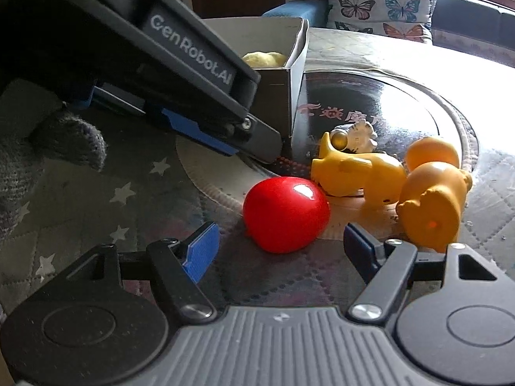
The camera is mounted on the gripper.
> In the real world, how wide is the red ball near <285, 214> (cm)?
5.6
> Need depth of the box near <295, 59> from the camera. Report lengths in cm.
24.5
